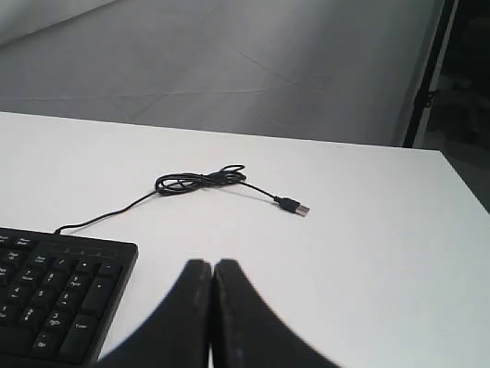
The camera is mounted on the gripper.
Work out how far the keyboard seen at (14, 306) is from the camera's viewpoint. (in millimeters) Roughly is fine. 333 mm
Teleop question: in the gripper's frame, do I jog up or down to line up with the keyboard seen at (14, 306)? down
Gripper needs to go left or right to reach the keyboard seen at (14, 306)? left
